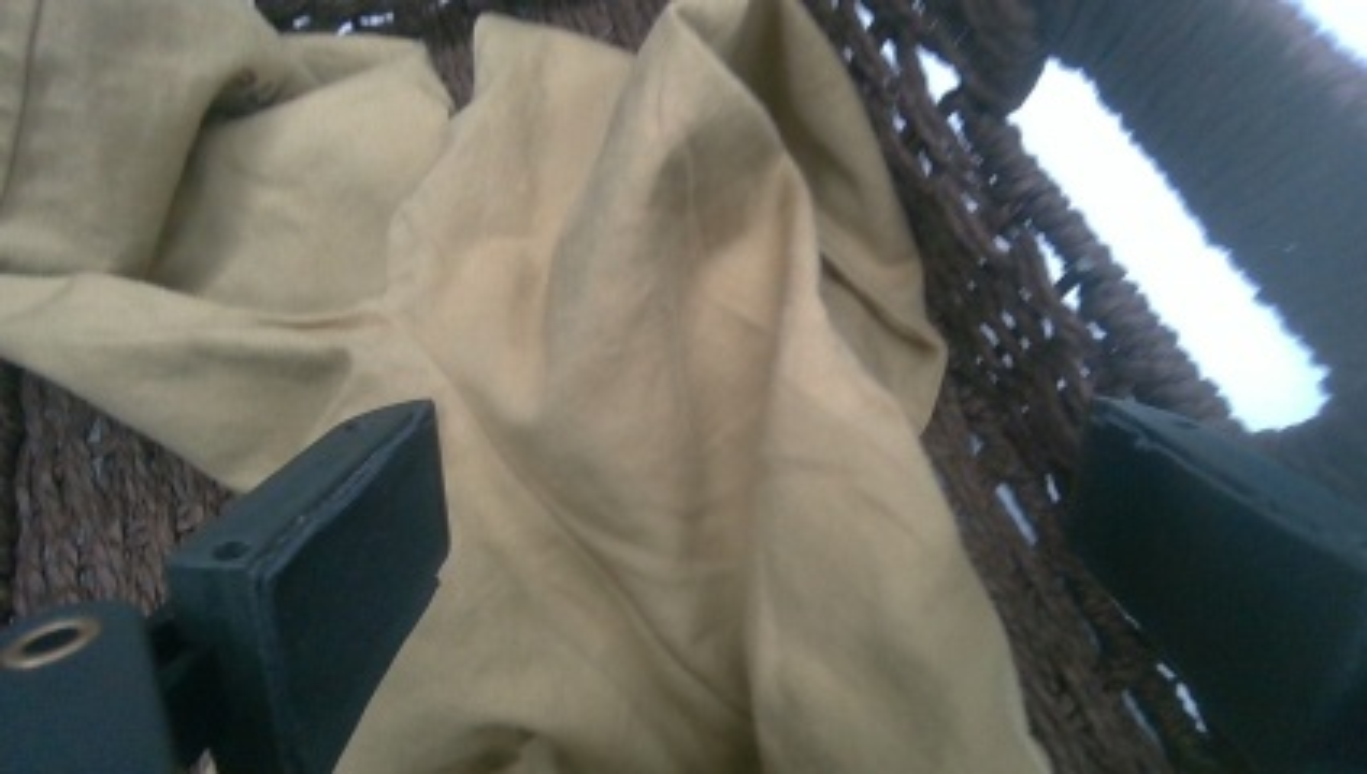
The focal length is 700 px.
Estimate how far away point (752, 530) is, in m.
0.120
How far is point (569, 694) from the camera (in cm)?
12.5
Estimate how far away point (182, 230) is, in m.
0.174
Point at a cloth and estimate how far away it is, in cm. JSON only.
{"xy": [646, 401], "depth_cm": 13.2}
